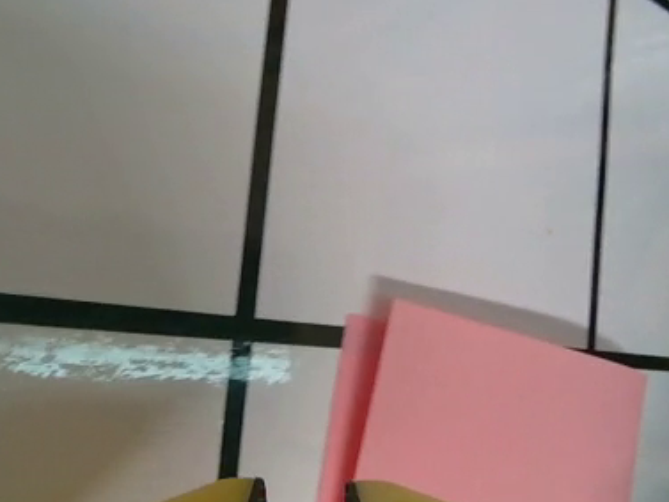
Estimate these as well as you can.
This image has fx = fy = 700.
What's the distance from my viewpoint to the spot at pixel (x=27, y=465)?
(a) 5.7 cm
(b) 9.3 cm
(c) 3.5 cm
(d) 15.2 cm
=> (b)
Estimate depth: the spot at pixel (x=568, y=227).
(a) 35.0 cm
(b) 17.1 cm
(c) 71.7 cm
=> (b)
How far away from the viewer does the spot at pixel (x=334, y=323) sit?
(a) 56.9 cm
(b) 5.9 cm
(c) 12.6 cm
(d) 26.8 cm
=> (c)
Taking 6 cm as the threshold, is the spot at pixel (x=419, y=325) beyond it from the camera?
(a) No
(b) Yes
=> (b)
